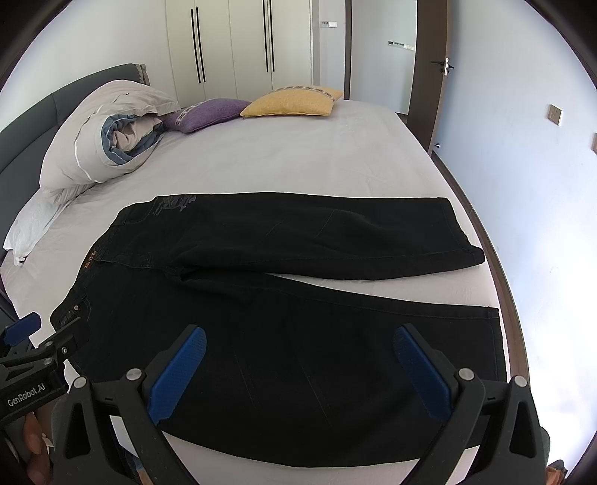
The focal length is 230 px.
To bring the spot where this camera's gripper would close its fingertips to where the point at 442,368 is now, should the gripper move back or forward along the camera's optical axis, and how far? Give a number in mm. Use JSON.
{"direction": "back", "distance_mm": 59}

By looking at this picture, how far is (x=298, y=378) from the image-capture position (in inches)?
7.73

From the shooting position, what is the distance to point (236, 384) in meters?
0.193

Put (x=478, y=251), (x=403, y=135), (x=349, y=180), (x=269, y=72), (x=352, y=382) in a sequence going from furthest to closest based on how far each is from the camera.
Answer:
(x=269, y=72) → (x=403, y=135) → (x=349, y=180) → (x=478, y=251) → (x=352, y=382)

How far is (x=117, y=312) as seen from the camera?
0.247m

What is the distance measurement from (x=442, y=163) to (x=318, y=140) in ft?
5.881

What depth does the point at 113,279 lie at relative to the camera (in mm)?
286

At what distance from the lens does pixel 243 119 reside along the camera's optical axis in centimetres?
86.8

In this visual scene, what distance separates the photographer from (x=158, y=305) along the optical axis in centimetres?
25.5

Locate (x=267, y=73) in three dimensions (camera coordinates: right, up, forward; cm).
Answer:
(-30.7, 184.9, 170.4)

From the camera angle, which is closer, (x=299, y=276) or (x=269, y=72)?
(x=299, y=276)

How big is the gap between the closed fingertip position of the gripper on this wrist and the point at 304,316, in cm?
11.3

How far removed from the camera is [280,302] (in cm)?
25.2

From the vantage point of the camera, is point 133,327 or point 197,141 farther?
point 197,141

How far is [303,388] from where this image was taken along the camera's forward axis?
190 millimetres

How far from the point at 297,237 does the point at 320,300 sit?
10.6 centimetres

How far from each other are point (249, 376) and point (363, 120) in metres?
0.950

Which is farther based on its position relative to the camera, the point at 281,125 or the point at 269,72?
the point at 269,72

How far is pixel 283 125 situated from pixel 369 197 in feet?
1.772

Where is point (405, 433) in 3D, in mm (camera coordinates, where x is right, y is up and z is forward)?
(99, -162, 146)

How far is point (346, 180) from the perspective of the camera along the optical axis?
45.9cm

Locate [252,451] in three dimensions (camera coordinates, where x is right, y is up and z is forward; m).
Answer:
(-0.041, -0.174, 0.147)

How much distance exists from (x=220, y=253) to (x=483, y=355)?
1.176ft

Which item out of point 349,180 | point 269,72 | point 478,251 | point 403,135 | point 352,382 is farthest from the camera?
point 269,72

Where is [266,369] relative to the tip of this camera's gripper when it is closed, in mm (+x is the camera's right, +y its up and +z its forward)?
(-32, -72, 75)

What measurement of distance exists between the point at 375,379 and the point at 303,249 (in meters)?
0.184

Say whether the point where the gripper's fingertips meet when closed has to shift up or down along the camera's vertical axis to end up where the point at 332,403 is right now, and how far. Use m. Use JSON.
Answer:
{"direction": "down", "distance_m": 0.097}
